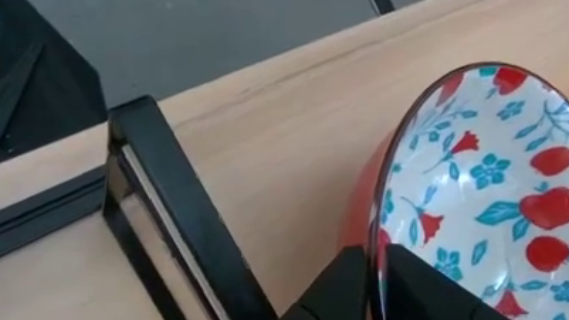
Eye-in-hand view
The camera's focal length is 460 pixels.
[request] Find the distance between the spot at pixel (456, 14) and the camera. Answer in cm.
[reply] 21.5
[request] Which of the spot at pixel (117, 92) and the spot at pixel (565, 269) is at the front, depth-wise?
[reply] spot at pixel (565, 269)
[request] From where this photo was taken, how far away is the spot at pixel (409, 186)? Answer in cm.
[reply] 14.5
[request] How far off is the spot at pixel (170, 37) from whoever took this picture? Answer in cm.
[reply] 125.9
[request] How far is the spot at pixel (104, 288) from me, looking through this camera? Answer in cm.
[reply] 26.8
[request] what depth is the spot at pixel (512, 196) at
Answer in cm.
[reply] 15.5
